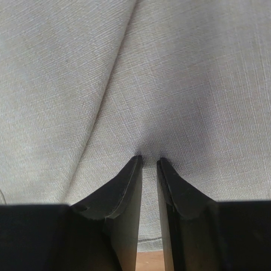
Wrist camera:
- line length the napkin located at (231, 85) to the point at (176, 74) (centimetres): 2.8
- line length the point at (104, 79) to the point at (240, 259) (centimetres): 11.4
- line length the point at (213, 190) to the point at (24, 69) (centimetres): 13.3
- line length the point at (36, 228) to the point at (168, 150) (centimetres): 11.4
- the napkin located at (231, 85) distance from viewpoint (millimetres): 117
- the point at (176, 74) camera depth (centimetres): 12.1
